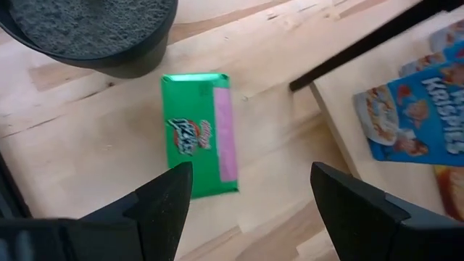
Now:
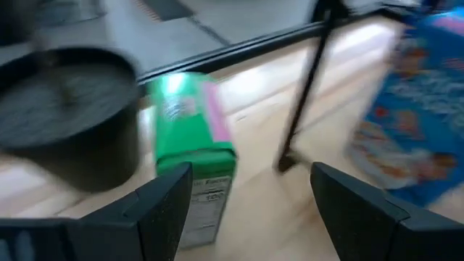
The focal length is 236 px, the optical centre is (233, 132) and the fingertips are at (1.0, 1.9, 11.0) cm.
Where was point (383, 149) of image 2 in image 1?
[385, 115]
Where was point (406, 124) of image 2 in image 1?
[416, 111]
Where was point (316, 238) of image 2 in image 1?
[300, 149]
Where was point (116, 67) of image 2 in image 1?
out of view
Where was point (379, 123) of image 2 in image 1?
[394, 97]
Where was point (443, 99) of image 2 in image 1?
[457, 115]
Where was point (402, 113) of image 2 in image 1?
[419, 103]
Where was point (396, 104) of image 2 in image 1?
[420, 94]
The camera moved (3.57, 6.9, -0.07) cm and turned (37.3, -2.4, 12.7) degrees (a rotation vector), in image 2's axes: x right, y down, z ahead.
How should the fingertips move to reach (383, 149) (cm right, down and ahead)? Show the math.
Same point in image 1: (385, 115)
Lens distortion: small
Without the rotation = (385, 115) rotated by (-37.3, 2.4, -12.7) degrees = (432, 242)
Disparity in y = 242 - 149 = 93 px
Pixels from centre = 242 - 132 = 110 px
Depth = (focal length * move down - pixels from centre * move ahead) / disparity = (236 * 6.9 - 110 * (-0.07)) / 93 = (1628.4 - (-7.7)) / 93 = 1636.1 / 93 = 17.6 cm
Right of the camera: about 11.4 cm
Down from the camera: about 1.3 cm
From the fingertips = (right, down, depth) - fingertips = (11.4, 1.3, 17.6) - (1.0, 1.9, 11.0) = (10.4, -0.6, 6.6) cm
Between the fingers? no
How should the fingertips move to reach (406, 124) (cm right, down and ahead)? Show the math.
Same point in image 1: (416, 111)
Lens distortion: small
Without the rotation = (416, 111) rotated by (-37.3, 2.4, -12.7) degrees = (462, 229)
Disparity in y = 229 - 124 = 105 px
Pixels from centre = 229 - 132 = 97 px
Depth = (focal length * move down - pixels from centre * move ahead) / disparity = (236 * 6.9 - 97 * (-0.07)) / 105 = (1628.4 - (-6.79)) / 105 = 1635.19 / 105 = 15.6 cm
Right of the camera: about 11.6 cm
Down from the camera: about -0.6 cm
From the fingertips = (right, down, depth) - fingertips = (11.6, -0.6, 15.6) - (1.0, 1.9, 11.0) = (10.6, -2.5, 4.6) cm
Between the fingers? no
